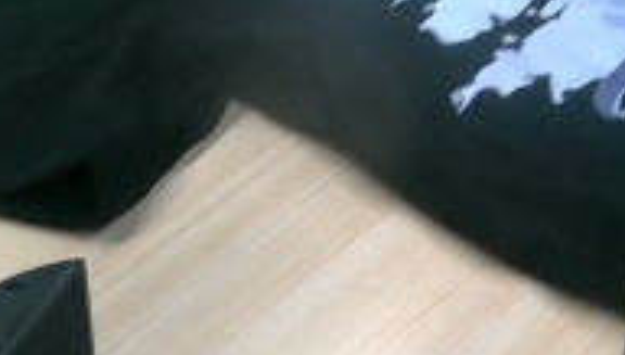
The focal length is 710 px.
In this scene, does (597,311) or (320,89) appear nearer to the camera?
(597,311)

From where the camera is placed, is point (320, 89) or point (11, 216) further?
point (320, 89)

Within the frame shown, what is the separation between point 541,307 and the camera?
0.158 meters

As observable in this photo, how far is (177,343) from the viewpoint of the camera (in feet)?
0.479

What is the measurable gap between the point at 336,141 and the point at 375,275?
0.044 meters

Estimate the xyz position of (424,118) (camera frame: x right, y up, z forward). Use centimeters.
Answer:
(3.0, 1.6, 19.6)

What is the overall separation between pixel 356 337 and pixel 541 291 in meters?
0.045

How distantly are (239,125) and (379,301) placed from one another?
0.220ft

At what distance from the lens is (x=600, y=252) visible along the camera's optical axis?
164 mm

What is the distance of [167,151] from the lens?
7.15 inches

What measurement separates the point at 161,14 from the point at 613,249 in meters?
0.141

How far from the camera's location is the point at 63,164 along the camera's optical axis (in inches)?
6.64

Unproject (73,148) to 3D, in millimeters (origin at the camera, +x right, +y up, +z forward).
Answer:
(-59, 7, 173)

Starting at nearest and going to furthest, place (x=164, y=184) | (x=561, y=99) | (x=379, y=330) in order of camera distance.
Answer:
(x=379, y=330) < (x=164, y=184) < (x=561, y=99)

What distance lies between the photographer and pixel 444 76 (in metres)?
0.213

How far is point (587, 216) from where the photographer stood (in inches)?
6.73

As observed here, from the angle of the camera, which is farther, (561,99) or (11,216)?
(561,99)

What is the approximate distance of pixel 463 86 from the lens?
211mm

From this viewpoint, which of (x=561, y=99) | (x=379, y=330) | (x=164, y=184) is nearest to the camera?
(x=379, y=330)

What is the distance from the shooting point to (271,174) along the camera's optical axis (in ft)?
0.605

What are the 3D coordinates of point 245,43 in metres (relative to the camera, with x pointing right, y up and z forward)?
(-0.019, 0.037, 0.204)

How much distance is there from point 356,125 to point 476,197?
3.7cm
